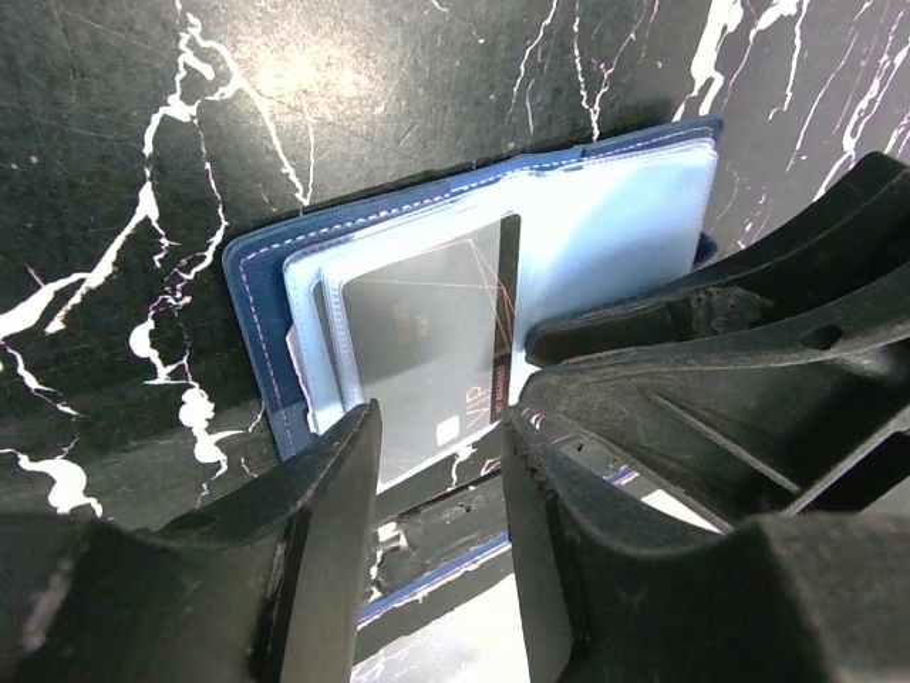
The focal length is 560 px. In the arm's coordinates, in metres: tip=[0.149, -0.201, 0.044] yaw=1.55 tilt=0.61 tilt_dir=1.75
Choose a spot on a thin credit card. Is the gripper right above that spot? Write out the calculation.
Thin credit card: pixel (431, 316)
Where the gripper would land: (402, 375)
Offset right in the picture ≈ 0.010 m
Offset up in the picture ≈ 0.017 m
Picture right, in the arm's axes = (cos(yaw), sin(yaw)) = (cos(1.55), sin(1.55)) = (0.021, 1.000)
Picture up, in the arm's axes = (-sin(yaw), cos(yaw)) = (-1.000, 0.021)
Move = offset right · picture right + offset up · picture up = 0.010 · (0.021, 1.000) + 0.017 · (-1.000, 0.021) = (-0.017, 0.010) m
Goal = tip + move = (0.149, -0.201) + (-0.017, 0.010) = (0.132, -0.191) m
Distance to move = √((-0.017)² + 0.010²) = 0.01972 m
Lined up (within 0.02 m)? 0.01972 < 0.02, so yes
